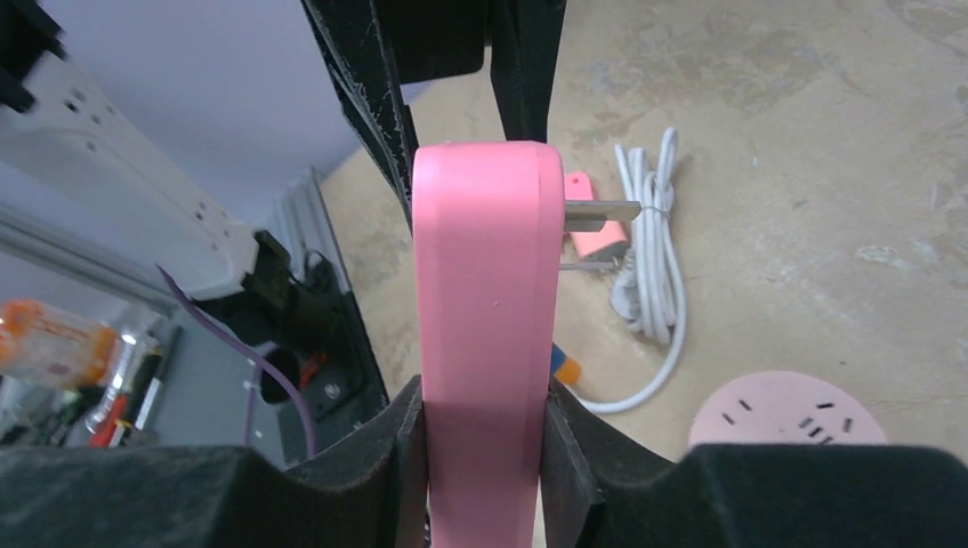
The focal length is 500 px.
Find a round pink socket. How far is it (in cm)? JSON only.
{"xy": [774, 405], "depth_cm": 28.8}
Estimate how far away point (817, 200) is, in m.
0.355
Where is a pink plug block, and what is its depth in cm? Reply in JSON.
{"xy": [489, 199], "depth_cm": 8.9}
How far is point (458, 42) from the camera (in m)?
0.188
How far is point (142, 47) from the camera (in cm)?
55.8
